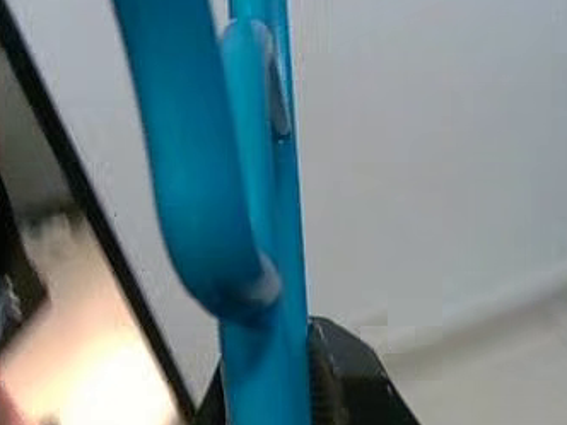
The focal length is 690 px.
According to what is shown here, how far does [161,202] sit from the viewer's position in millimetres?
61

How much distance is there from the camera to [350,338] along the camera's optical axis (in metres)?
0.09

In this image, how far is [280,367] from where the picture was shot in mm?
74

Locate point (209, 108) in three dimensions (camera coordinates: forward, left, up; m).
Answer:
(0.059, 0.006, 0.009)

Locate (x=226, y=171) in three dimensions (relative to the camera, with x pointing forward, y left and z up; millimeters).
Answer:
(60, 5, 4)

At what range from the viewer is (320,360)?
81 mm

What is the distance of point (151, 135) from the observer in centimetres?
6.0

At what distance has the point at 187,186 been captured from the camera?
59 mm

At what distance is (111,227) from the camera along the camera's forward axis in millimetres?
990

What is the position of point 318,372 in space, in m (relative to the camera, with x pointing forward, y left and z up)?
(0.080, -0.004, -0.019)

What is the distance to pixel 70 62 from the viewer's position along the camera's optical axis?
2.899 feet

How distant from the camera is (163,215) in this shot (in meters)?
0.06
